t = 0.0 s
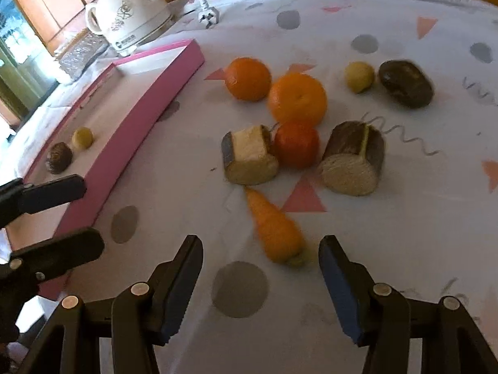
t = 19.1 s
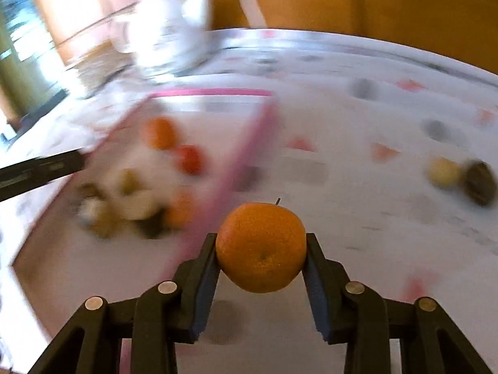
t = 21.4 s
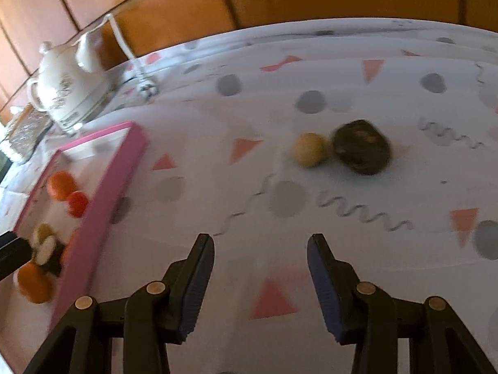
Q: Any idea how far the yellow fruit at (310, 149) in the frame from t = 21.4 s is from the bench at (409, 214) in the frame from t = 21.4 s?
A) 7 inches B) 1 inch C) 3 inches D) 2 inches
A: C
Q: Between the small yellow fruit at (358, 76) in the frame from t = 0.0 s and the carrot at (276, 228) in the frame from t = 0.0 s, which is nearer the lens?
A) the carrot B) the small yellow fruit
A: A
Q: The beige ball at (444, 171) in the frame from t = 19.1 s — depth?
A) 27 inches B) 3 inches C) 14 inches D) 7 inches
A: D
